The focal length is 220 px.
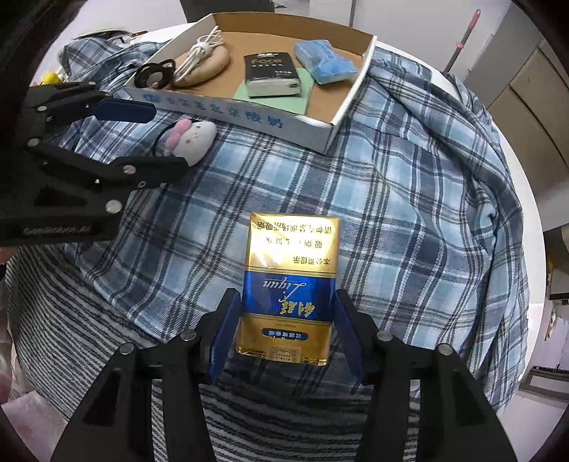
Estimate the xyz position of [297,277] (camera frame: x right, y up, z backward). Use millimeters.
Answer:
(8, -22, -120)

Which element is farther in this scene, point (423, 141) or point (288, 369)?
point (423, 141)

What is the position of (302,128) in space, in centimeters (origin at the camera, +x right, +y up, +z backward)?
(1.4, 8.0, -14.5)

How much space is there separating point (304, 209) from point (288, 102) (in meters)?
0.103

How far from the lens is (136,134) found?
18.3 cm

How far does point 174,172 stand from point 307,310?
11.9 cm

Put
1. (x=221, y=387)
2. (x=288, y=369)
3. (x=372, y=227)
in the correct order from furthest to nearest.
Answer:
1. (x=372, y=227)
2. (x=288, y=369)
3. (x=221, y=387)

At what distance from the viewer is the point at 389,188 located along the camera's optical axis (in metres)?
0.155

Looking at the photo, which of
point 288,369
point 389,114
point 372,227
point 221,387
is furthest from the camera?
point 389,114

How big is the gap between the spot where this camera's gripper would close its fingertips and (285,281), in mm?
15

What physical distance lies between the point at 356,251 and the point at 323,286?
2.02 inches

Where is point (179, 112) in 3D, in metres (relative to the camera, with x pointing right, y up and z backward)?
(-0.110, 0.132, -0.186)

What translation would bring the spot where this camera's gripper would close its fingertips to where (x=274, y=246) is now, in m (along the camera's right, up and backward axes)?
(-0.006, 0.031, 0.005)

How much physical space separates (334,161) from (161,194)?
0.149m

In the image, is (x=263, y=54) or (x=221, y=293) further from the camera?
(x=263, y=54)

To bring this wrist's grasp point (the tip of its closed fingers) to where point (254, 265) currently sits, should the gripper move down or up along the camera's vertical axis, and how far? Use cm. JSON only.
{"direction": "up", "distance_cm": 2.0}

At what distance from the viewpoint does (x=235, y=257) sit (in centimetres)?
15.5

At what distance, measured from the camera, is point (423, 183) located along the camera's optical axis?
16.6cm

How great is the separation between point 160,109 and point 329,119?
188 mm

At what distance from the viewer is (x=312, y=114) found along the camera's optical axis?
17.6cm

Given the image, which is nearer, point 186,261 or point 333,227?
point 333,227

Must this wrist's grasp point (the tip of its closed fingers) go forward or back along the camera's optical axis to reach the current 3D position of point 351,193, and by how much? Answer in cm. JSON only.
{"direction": "forward", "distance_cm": 3.5}

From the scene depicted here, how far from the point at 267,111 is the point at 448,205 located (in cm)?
17.9

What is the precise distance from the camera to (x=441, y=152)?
0.566ft

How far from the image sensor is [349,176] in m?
0.167

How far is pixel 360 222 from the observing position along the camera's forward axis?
0.159 meters

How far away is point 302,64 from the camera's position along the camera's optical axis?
19.3cm
